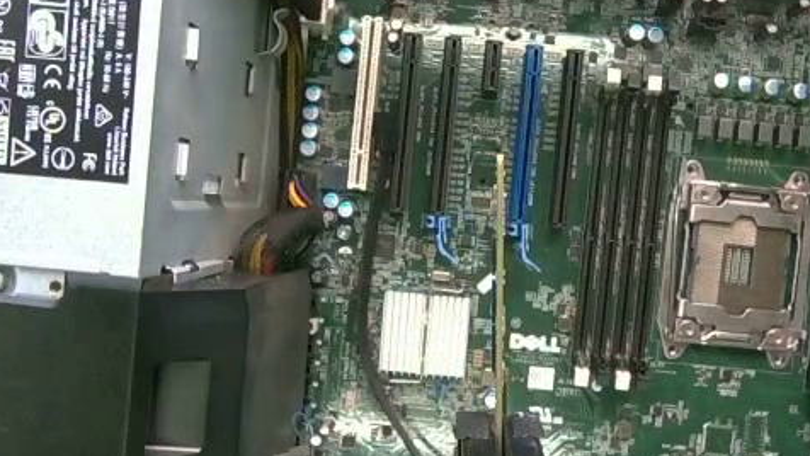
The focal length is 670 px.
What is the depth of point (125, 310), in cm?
20.0
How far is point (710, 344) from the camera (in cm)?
34.7
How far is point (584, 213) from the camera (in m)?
0.35
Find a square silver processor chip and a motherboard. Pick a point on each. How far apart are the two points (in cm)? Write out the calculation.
Square silver processor chip: pixel (737, 239), depth ~ 34.7 cm
Motherboard: pixel (666, 119), depth ~ 34.3 cm
Offset across the image ~ 7.2 cm
Depth offset = 34.7 - 34.3 = 0.4 cm
Straight-line distance = sqrt(offset across the image**2 + depth offset**2) = sqrt(7.2**2 + 0.4**2) = 7.2 cm
